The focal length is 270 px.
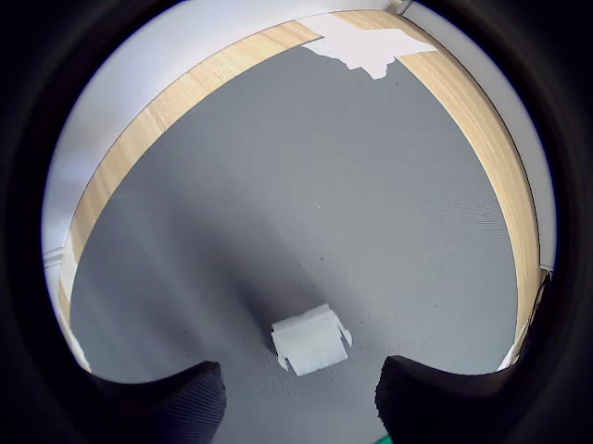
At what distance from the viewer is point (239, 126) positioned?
0.100m

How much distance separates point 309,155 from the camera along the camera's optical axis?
10.3 cm

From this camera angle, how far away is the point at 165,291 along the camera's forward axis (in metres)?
0.097

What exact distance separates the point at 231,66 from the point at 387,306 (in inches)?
5.44

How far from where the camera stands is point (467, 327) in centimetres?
11.0

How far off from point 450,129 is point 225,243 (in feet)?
0.429

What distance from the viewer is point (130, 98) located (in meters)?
0.092

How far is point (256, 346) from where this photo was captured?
0.100 metres

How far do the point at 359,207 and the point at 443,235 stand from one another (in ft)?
0.154

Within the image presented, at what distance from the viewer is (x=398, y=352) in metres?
0.106

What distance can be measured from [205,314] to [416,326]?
98 millimetres

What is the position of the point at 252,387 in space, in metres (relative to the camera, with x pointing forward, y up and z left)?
(0.100, -0.076, 0.022)

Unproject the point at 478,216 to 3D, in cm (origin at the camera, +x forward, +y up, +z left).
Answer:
(11.1, 0.7, -10.2)

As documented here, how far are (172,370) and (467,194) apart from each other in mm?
183

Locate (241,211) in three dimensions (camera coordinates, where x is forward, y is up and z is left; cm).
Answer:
(10.0, 0.7, 2.2)

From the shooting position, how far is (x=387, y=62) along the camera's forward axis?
0.352 ft

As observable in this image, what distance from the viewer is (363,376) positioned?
0.104 m

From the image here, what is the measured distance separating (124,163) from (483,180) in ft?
0.659
